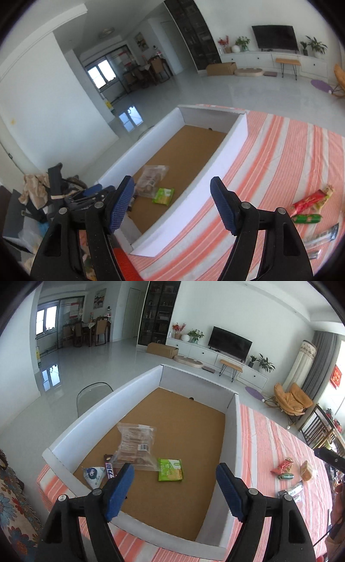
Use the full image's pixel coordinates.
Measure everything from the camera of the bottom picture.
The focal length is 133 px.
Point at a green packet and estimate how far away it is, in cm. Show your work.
Pixel: (170, 469)
Endpoints: (158, 469), (182, 469)
Span in pixels = 182 − 158 = 24 px
Actual span ≈ 4.8 cm
Distance = focal length × actual span ÷ span in pixels = 133 × 4.8 ÷ 24 = 26.6 cm
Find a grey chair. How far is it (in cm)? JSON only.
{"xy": [92, 395], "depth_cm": 59.5}
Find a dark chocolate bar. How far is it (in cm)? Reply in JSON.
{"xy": [109, 466], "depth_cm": 21.9}
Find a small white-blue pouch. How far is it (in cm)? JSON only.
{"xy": [95, 475], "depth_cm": 19.8}
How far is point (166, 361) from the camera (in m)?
2.308
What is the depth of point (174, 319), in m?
2.185
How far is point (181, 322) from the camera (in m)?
2.233
